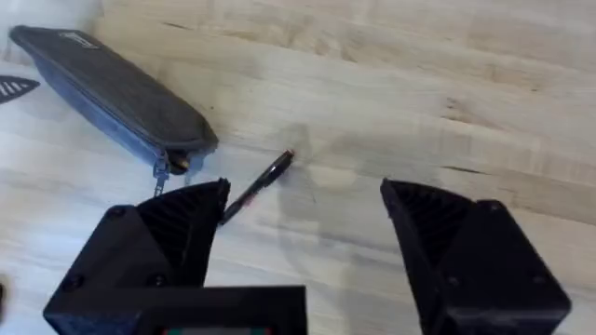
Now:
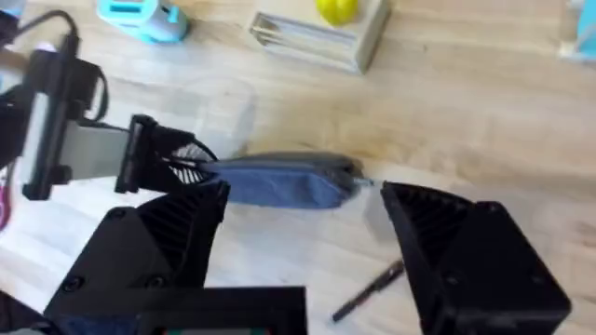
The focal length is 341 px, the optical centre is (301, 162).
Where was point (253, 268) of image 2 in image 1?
[116, 179]
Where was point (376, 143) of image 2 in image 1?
[257, 23]
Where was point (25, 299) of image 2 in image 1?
out of view
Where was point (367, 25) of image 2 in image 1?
out of view
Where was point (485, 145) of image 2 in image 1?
[369, 24]
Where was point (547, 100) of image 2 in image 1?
out of view
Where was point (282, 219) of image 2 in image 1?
hidden
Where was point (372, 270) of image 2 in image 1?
[257, 164]
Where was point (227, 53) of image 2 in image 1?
out of view
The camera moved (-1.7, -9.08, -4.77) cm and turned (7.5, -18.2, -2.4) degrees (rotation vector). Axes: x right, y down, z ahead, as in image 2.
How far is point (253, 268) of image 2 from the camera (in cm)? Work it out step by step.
Match in image 1: (116, 179)
Lens distortion: small
Without the rotation = (116, 179) rotated by (-7.5, 18.2, 2.4) degrees = (236, 215)
Parallax in y = 215 - 268 = -53 px
Pixels from centre = 215 - 162 = 53 px
Depth = (focal length * move down - pixels from centre * move ahead) / parallax = (341 * (-9.08) - 53 * (-4.77)) / (-53) = (-3096.28 - (-252.81)) / (-53) = -2843.47 / (-53) = 53.7 cm
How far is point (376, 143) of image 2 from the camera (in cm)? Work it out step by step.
Match in image 1: (257, 23)
Lens distortion: small
Without the rotation = (257, 23) rotated by (-7.5, 18.2, 2.4) degrees = (371, 72)
Parallax in y = 72 - 143 = -71 px
Pixels from centre = 72 - 162 = -90 px
Depth = (focal length * move down - pixels from centre * move ahead) / parallax = (341 * (-9.08) - (-90) * (-4.77)) / (-71) = (-3096.28 - 429.3) / (-71) = -3525.58 / (-71) = 49.7 cm
